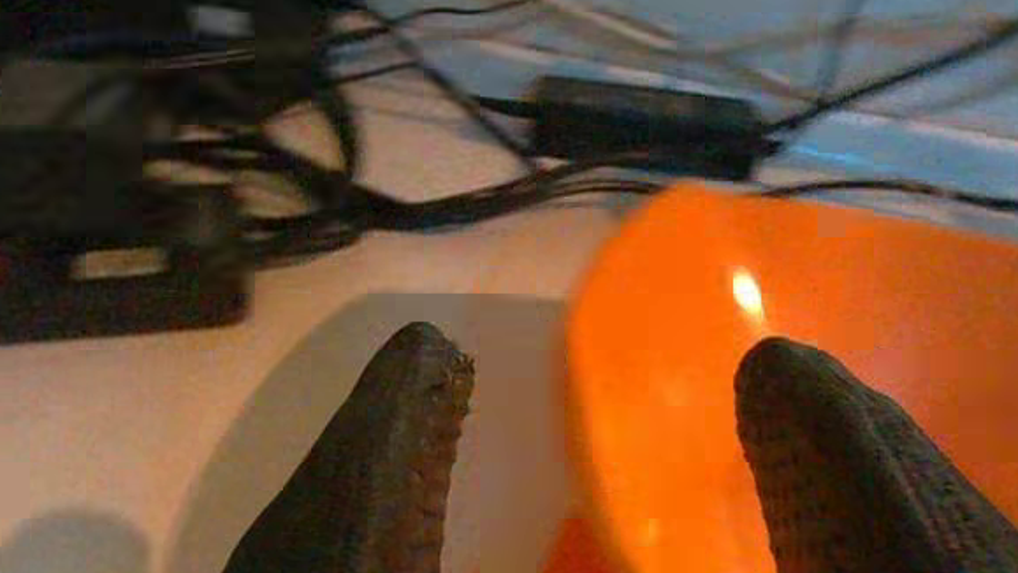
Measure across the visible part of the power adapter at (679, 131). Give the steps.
Physical size ~ 14.4 cm
Endpoints: (530, 113), (772, 143)
Apparent size = sqrt((772 - 530)**2 + (143 - 113)**2) = 244 px
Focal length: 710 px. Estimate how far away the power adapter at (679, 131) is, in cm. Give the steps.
Depth = focal length * physical size / apparent size = 710 * 14.4 / 244 = 41.9 cm
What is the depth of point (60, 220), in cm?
22.1
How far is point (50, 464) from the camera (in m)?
0.207
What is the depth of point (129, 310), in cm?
25.1
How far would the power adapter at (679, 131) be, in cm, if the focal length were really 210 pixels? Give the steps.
Depth = focal length * physical size / apparent size = 210 * 14.4 / 244 = 12.4 cm
